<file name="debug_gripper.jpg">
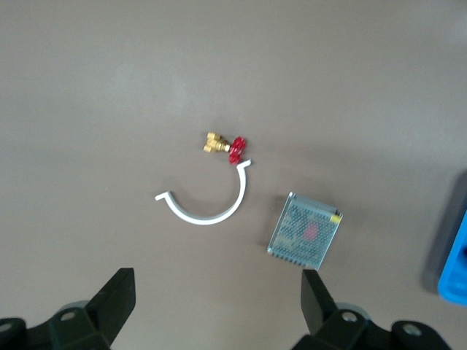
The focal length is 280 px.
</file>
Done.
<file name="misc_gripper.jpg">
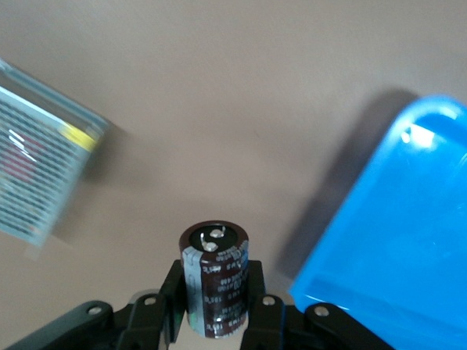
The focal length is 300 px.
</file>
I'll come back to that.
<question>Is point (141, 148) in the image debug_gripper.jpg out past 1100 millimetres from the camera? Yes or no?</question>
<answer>no</answer>
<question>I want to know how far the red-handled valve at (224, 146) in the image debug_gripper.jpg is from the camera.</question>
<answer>522 millimetres</answer>
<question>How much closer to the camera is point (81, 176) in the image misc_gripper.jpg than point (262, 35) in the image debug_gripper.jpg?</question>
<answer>232 millimetres</answer>
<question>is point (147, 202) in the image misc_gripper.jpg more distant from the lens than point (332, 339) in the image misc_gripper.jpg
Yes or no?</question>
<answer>yes</answer>
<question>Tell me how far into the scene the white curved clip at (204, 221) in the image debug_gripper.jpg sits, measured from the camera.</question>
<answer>556 millimetres</answer>
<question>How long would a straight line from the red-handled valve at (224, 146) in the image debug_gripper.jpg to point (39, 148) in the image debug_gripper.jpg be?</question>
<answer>387 millimetres</answer>
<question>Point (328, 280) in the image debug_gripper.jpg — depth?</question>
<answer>583 millimetres</answer>
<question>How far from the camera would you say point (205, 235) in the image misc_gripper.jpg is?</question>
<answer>145 millimetres</answer>
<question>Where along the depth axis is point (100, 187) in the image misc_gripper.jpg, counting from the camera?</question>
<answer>277 millimetres</answer>
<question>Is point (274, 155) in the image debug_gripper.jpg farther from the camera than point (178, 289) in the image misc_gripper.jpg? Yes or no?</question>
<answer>yes</answer>
